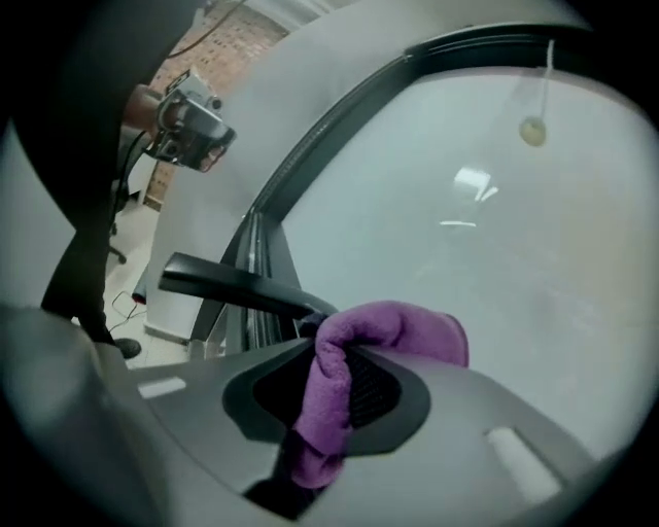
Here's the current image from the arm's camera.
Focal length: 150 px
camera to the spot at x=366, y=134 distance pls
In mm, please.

321 mm

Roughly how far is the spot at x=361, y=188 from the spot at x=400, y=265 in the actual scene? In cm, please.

16.2 cm

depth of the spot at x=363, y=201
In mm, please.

238 mm

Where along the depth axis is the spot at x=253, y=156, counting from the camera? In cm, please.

40.7 cm

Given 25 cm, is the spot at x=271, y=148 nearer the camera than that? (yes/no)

No

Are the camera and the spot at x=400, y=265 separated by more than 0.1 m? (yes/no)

Yes

